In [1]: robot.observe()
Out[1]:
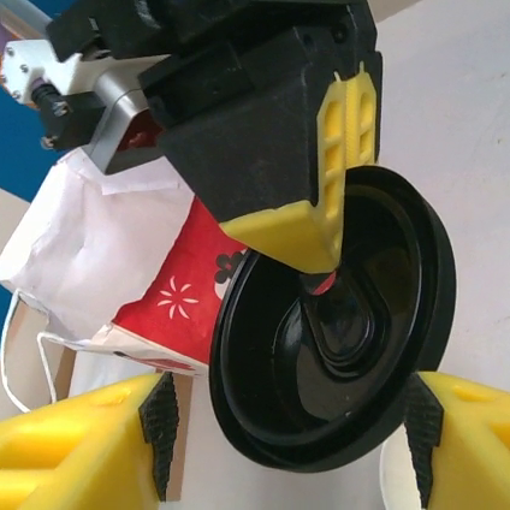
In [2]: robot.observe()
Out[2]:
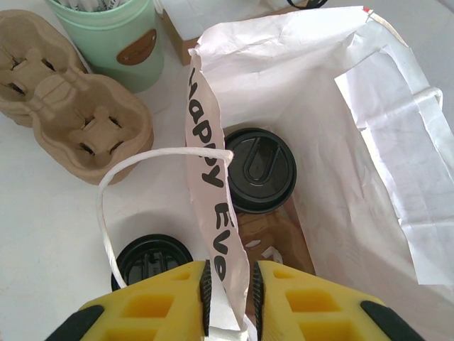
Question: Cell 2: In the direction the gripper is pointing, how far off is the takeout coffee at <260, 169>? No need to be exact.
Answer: 18 centimeters

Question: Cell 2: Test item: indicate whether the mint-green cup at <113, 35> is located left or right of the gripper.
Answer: left

